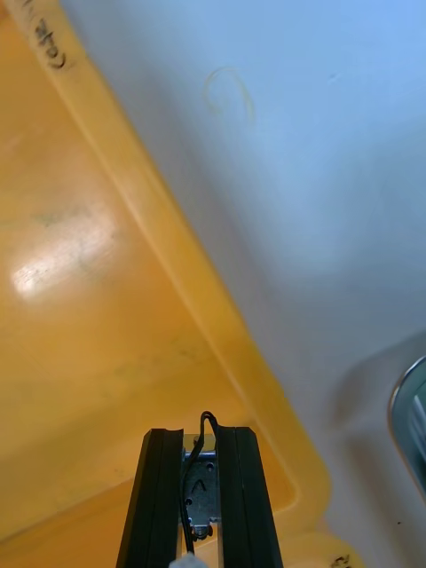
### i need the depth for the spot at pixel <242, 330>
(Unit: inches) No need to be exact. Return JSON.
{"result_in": 6}

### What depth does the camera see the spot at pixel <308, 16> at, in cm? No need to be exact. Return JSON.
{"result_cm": 18}

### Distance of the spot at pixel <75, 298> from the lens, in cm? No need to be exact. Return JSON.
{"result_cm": 21}

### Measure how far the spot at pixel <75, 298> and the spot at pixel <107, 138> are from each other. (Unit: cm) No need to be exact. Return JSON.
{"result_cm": 11}

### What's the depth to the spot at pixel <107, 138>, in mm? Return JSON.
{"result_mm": 128}

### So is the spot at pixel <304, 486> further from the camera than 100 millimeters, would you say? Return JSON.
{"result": true}

